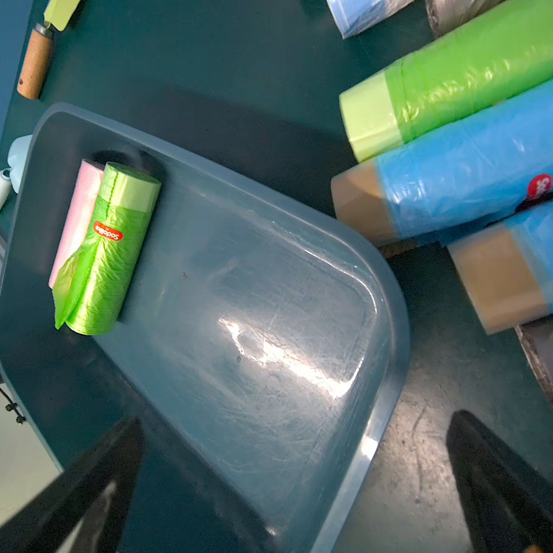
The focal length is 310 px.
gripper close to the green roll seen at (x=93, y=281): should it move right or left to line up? left
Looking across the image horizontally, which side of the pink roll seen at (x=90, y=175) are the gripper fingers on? right
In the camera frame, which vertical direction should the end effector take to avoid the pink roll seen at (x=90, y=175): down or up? down
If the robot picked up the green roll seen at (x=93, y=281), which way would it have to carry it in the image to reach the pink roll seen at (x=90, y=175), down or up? up
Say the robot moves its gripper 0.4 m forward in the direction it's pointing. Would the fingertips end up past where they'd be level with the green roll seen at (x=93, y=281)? yes
